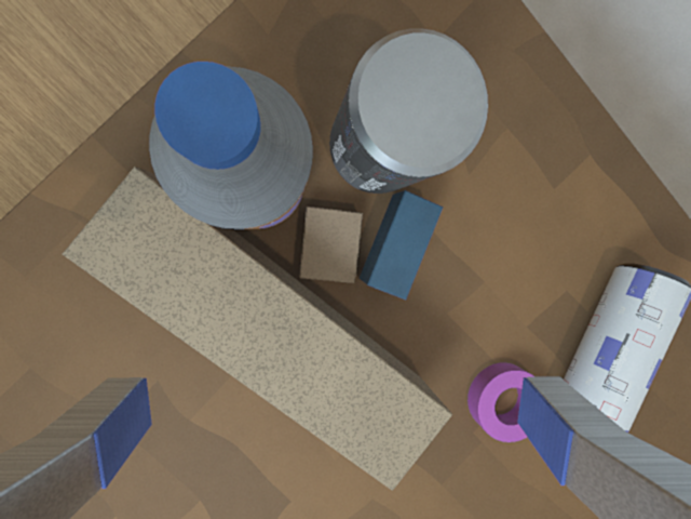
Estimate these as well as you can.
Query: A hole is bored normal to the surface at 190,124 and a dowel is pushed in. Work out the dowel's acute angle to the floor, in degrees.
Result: 90
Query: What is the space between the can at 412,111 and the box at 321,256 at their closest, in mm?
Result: 18
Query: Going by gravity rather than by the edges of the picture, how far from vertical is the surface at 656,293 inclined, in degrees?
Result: 58
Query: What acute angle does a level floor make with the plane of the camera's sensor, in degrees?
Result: 9
